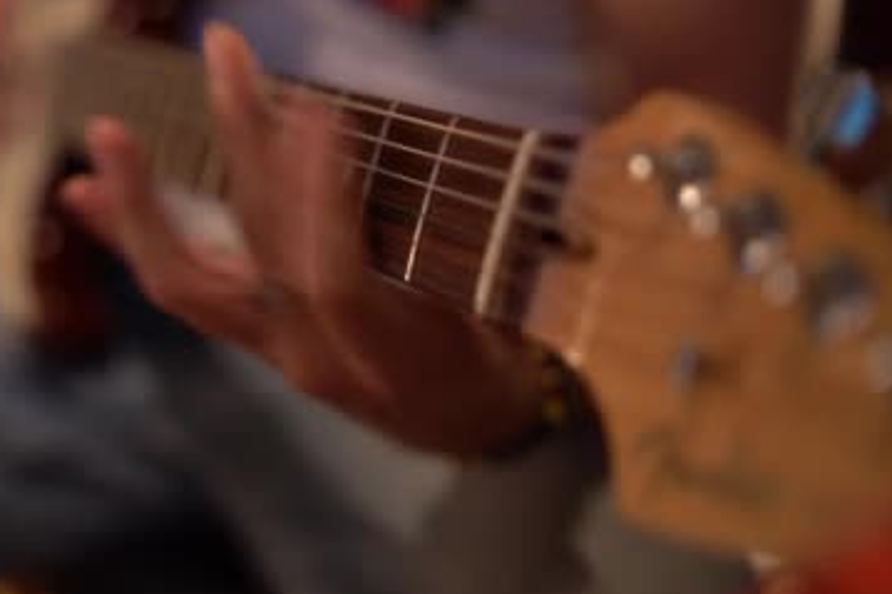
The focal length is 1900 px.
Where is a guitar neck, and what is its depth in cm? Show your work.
Pixel: (398, 157)
Edge pixels: (60, 73), (562, 242)
Apparent span = sqrt((562 - 60)**2 + (242 - 73)**2) = 530 px
Physical span ~ 15.5 cm
Depth = focal length * physical span / apparent span = 1900 * 15.5 / 530 = 55.6 cm
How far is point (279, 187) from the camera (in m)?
0.597
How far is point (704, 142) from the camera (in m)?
0.498
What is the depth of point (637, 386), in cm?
51.2
